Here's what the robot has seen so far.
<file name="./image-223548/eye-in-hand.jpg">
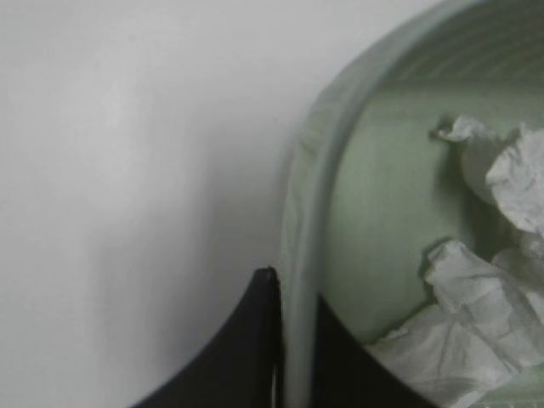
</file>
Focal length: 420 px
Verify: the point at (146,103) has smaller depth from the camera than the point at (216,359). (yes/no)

no

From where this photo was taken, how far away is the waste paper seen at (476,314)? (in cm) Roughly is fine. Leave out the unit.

19

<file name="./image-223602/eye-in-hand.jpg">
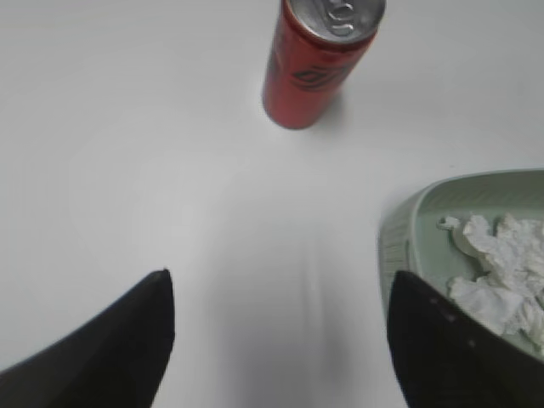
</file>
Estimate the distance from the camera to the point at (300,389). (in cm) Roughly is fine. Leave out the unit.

32

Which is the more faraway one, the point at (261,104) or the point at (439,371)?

point at (261,104)

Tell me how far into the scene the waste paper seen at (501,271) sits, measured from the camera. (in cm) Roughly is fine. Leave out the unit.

36

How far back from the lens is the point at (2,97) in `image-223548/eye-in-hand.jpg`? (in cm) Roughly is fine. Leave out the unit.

18

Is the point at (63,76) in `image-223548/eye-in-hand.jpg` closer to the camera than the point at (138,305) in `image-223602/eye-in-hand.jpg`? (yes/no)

no

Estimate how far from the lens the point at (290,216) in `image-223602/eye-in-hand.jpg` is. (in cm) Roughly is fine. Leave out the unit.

34

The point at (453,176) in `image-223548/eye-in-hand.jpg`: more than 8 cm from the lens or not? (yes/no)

yes

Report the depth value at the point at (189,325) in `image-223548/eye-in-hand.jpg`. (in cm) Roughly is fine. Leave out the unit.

21

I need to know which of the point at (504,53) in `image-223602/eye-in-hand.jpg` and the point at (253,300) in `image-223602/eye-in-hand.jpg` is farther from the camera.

point at (504,53) in `image-223602/eye-in-hand.jpg`

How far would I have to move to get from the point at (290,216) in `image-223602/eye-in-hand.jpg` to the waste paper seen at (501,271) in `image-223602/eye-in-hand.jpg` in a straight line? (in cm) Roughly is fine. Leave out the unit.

19

